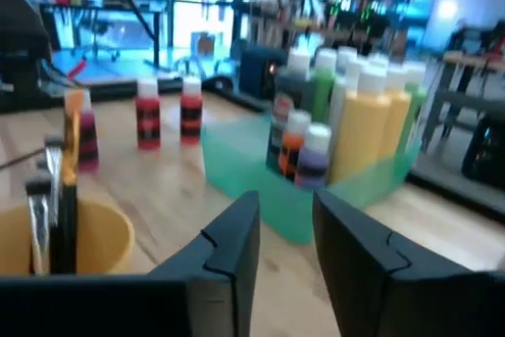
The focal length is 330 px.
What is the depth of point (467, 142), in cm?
319.1
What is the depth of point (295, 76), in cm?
41.1
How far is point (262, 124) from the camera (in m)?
0.475
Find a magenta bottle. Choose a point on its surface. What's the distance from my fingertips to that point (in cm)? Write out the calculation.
Where the fingertips would meet: pixel (293, 206), depth ≈ 10.9 cm
Magenta bottle: pixel (314, 152), depth ≈ 34.8 cm
Forward = object depth − fingertip depth = 34.8 − 10.9 = 23.9 cm
Right of the fingertips ≈ 4.5 cm
Down from the fingertips ≈ -1.5 cm
Distance = √(forward² + right² + down²) = √(23.9² + 4.5² + (-1.5)²) = 24.4 cm
